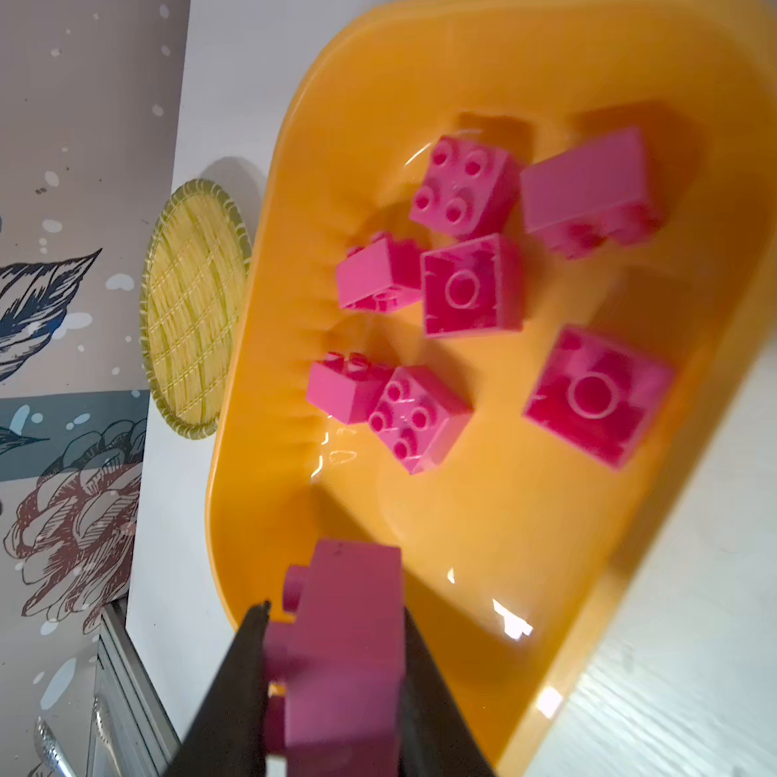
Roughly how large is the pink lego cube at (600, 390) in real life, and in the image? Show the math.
Real span ≈ 3.1 cm
Opposite edges: (574, 445), (621, 346)
Apparent span = √((621 - 574)² + (445 - 346)²) = 110 px
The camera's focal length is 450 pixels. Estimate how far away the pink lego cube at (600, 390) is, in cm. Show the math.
Depth = focal length × real span / apparent span = 450 × 3.1 / 110 = 12.7 cm
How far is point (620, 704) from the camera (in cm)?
15.5
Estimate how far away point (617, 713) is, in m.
0.156
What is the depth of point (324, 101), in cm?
17.2
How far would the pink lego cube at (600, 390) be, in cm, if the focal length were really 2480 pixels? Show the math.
Depth = focal length × real span / apparent span = 2480 × 3.1 / 110 = 69.9 cm
